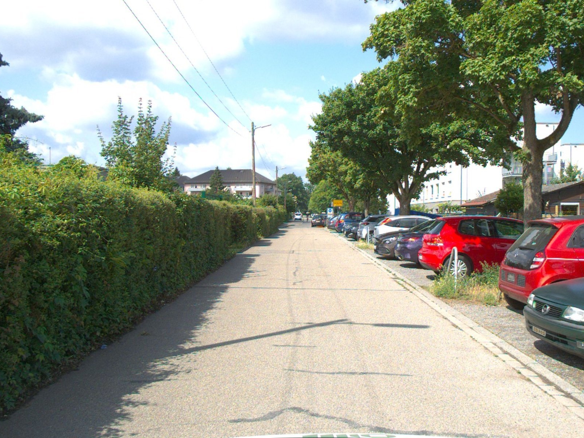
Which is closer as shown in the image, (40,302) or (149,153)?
(40,302)

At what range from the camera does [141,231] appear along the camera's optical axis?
892 centimetres

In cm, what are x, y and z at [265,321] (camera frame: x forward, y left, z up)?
(844, 37, -139)

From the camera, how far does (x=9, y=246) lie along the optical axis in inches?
183

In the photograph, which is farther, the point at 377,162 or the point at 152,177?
the point at 377,162

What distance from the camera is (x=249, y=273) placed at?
49.0 feet

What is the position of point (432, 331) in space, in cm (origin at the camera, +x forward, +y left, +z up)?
(787, -189, -144)

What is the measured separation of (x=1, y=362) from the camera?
183 inches

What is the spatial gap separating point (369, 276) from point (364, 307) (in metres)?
4.79

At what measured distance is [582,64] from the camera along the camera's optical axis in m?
10.8

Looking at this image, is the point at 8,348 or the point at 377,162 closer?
the point at 8,348

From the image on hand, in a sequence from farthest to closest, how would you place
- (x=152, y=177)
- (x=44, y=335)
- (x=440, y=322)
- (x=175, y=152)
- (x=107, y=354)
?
(x=175, y=152)
(x=152, y=177)
(x=440, y=322)
(x=107, y=354)
(x=44, y=335)

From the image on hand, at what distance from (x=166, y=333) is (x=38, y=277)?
2.64 m

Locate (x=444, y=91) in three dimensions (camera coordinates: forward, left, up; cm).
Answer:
(1125, -295, 234)

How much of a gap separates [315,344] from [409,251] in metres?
10.2

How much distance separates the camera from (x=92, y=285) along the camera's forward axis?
6.95 metres

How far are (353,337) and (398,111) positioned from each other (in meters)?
5.06

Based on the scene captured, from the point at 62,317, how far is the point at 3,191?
1.65 metres

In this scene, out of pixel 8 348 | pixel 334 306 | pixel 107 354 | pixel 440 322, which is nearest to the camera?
pixel 8 348

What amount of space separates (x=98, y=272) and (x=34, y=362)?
1.82m

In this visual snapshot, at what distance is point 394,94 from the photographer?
12203 mm

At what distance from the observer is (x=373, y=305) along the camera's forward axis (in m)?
9.94

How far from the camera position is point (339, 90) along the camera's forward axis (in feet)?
80.5
